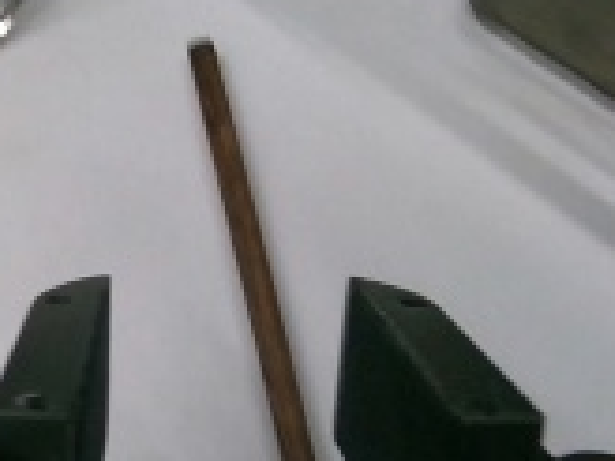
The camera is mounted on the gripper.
Is it the chopstick at <268, 354> or pixel <601, 20> that's farther from the camera?
[A] pixel <601, 20>
[B] the chopstick at <268, 354>
=> [A] pixel <601, 20>
Is it pixel <121, 121> or pixel <208, 301> that's farther from the camera?
[A] pixel <208, 301>
[B] pixel <121, 121>
=> [B] pixel <121, 121>
Is it pixel <384, 275> or pixel <24, 421> that's farther from the camera?
[A] pixel <24, 421>
[B] pixel <384, 275>
=> [B] pixel <384, 275>
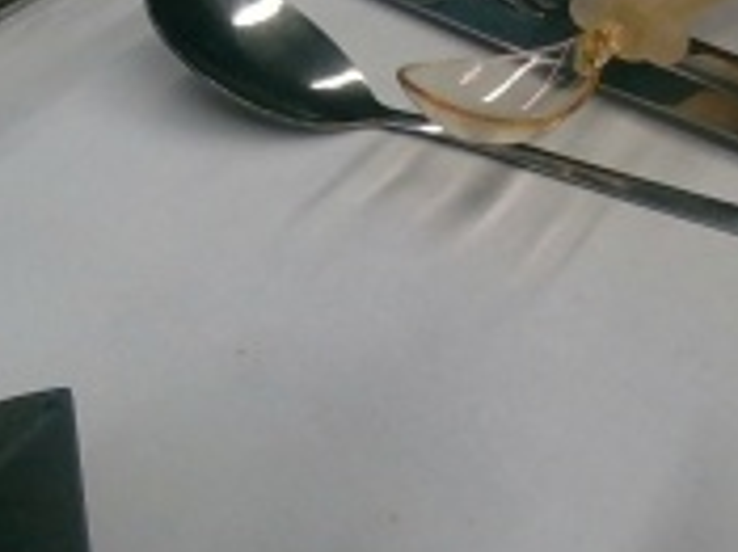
Is it pixel <149, 427> or pixel <575, 162> that's farther from the camera?
[A] pixel <149, 427>
[B] pixel <575, 162>
=> [B] pixel <575, 162>
Is it pixel <221, 31> or pixel <343, 35> that's farther from the camera?
[A] pixel <343, 35>
[B] pixel <221, 31>
=> [A] pixel <343, 35>
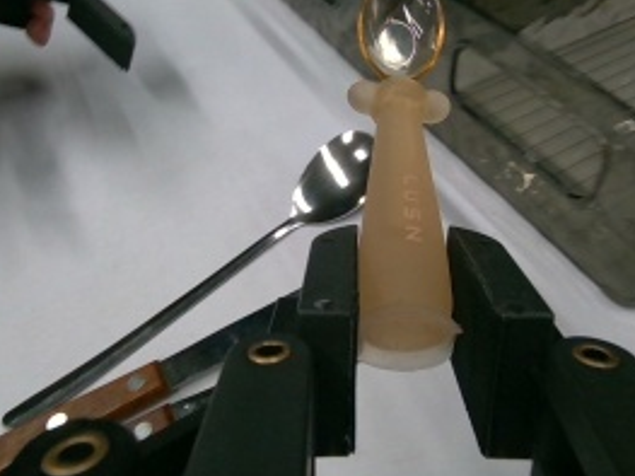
Is it pixel <474, 370> or pixel <433, 440> that's farther from the camera?
[A] pixel <433, 440>
[B] pixel <474, 370>
=> [A] pixel <433, 440>
Is it pixel <377, 339> or pixel <66, 436> that's farther from the camera?
[A] pixel <66, 436>
[B] pixel <377, 339>
=> [B] pixel <377, 339>
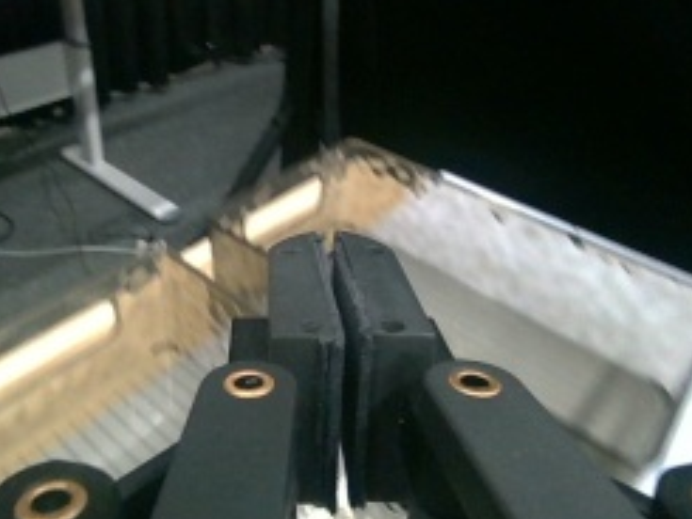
Is it the smoky plastic bin at <571, 317> or pixel <467, 432> that's farther from the camera?
[A] pixel <467, 432>
[B] the smoky plastic bin at <571, 317>
=> [B] the smoky plastic bin at <571, 317>
Is it pixel <300, 32> or pixel <622, 289> that's farther from the camera?
[A] pixel <300, 32>
[B] pixel <622, 289>
=> [A] pixel <300, 32>
